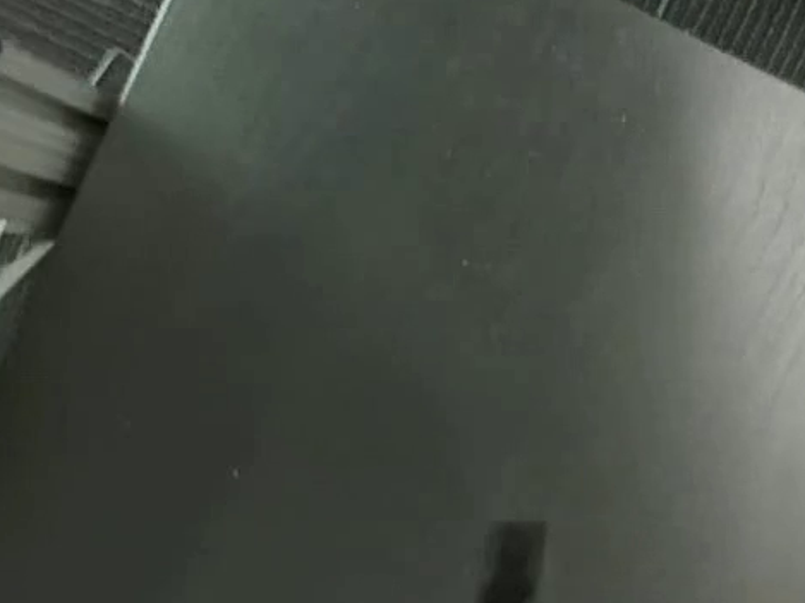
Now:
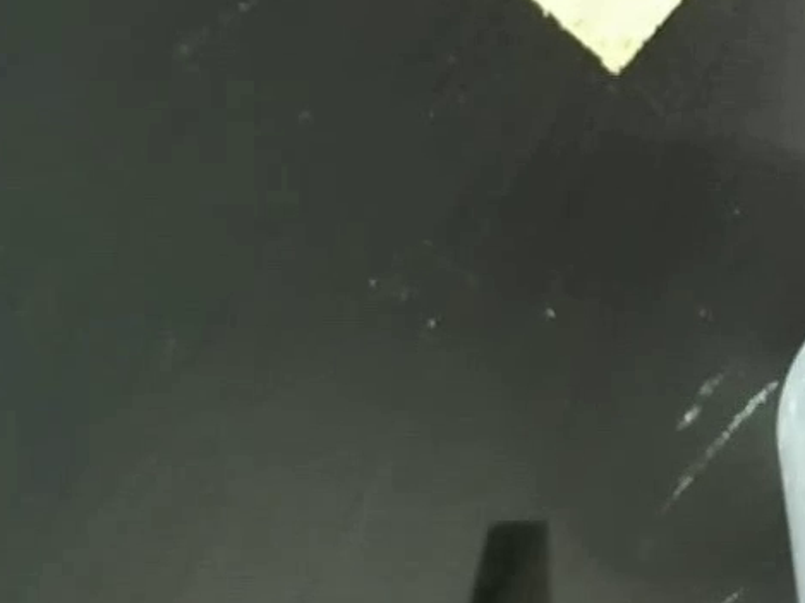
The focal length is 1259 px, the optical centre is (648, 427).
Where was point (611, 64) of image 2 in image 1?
out of view
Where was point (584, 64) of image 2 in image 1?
out of view
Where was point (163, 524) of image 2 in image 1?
out of view
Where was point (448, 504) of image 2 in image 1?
out of view
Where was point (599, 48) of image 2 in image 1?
out of view
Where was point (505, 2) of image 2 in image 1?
out of view
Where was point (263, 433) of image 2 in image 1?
out of view
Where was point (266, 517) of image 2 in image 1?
out of view
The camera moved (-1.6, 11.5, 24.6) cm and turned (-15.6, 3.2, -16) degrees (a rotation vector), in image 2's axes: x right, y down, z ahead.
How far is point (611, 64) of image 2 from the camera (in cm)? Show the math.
Match in image 1: out of view, so can't triangulate
Depth by eye ≈ 23.8 cm
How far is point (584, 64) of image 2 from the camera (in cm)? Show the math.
Match in image 1: out of view, so can't triangulate
Depth by eye ≈ 23.7 cm
